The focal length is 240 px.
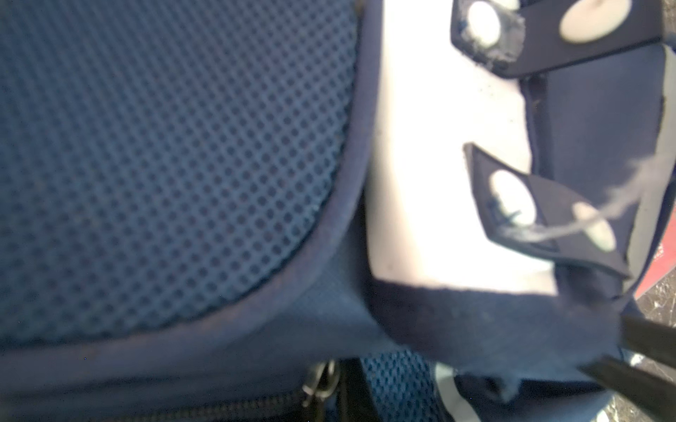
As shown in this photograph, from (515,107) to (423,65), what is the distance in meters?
0.037

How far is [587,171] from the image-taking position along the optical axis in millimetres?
70

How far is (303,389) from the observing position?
0.070 meters

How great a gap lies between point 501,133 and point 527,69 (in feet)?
0.066

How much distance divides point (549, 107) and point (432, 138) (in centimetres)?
5.3

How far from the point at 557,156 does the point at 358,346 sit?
3.11 inches

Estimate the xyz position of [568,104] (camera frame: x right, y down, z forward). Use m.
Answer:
(0.076, -0.031, 0.075)

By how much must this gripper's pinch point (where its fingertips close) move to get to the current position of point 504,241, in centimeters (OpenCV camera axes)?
(3.9, -4.5, -4.2)

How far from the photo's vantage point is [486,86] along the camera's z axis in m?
0.068

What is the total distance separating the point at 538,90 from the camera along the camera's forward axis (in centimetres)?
7.4

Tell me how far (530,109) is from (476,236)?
50 mm

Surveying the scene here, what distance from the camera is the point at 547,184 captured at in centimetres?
6.0

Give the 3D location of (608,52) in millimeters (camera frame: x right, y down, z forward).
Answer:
(71, -38, 60)

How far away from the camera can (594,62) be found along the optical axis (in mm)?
75

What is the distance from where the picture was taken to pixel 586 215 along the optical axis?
6.1 centimetres

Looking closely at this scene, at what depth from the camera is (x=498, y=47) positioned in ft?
0.222

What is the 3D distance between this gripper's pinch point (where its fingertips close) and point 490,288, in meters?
0.067

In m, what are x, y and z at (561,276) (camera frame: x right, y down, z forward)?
(0.057, 0.015, 0.057)

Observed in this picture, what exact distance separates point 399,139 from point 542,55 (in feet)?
0.186

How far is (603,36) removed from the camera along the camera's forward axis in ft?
0.198
